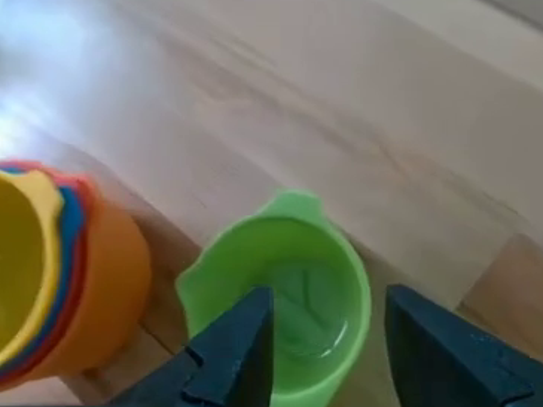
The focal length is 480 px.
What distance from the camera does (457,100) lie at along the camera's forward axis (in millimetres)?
198

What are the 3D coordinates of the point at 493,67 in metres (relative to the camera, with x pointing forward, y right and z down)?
(0.197, 0.091, -0.056)

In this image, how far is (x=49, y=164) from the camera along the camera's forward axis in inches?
9.92

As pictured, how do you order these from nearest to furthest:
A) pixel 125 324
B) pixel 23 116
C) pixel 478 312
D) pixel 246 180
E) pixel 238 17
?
pixel 478 312 < pixel 125 324 < pixel 246 180 < pixel 238 17 < pixel 23 116

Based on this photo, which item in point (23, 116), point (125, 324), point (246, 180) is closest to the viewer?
point (125, 324)

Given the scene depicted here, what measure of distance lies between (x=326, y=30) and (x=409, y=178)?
0.081 m

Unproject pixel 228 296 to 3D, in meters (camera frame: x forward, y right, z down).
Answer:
(0.184, -0.016, 0.036)

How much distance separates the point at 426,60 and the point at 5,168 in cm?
17.2

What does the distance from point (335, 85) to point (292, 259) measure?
0.266 ft

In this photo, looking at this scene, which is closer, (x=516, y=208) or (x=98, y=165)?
(x=516, y=208)

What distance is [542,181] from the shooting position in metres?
0.181

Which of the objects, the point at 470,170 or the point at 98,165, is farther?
the point at 98,165

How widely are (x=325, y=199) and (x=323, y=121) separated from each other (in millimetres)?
36

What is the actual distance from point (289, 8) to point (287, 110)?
0.172 feet

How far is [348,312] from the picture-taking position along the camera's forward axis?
0.589 feet

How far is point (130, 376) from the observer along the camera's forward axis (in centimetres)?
21.1

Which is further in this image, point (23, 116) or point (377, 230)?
point (23, 116)

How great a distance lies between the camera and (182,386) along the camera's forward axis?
6.1 cm

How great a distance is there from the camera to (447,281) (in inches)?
7.18

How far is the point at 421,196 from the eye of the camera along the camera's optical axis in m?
0.193

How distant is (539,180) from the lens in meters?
0.181

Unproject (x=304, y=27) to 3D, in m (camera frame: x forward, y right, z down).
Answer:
(0.228, 0.016, -0.082)

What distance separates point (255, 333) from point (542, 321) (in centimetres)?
13.8
